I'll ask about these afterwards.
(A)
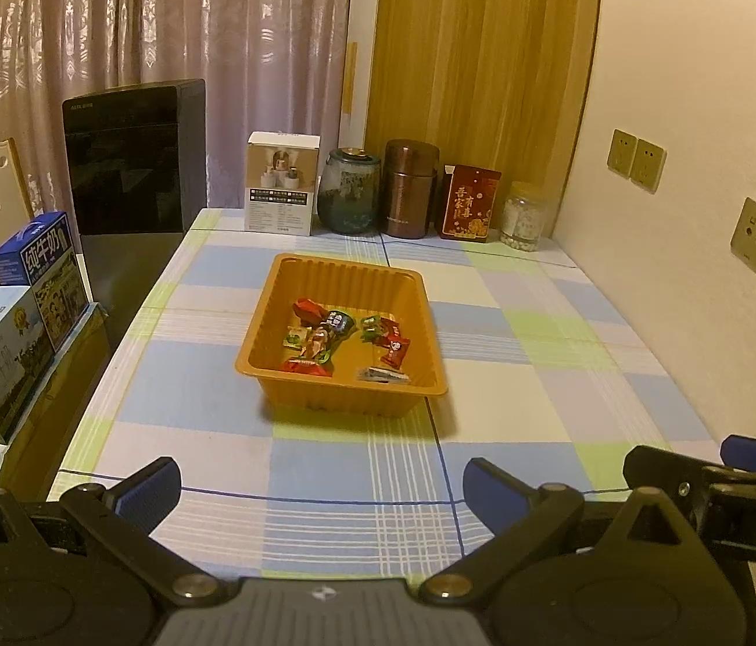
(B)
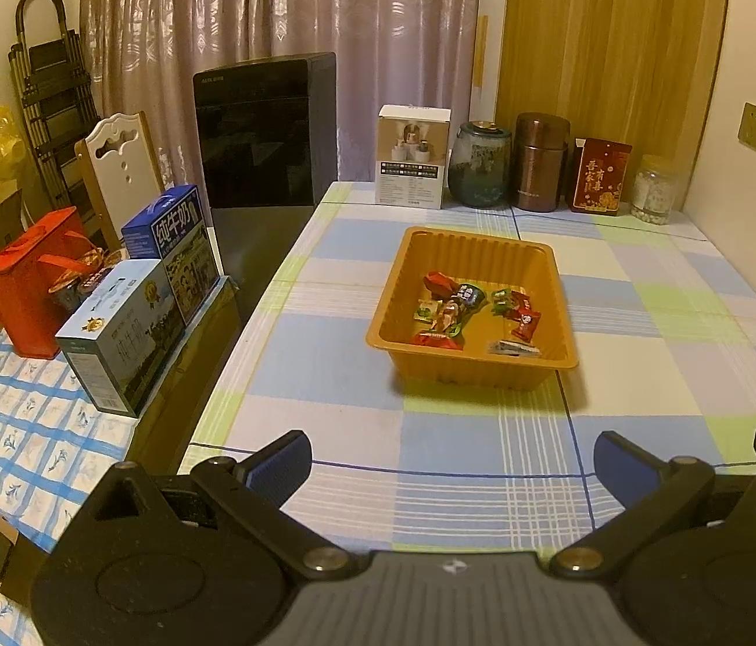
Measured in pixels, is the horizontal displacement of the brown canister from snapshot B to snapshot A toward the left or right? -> left
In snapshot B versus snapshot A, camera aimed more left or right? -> left
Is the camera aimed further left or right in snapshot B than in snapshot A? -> left
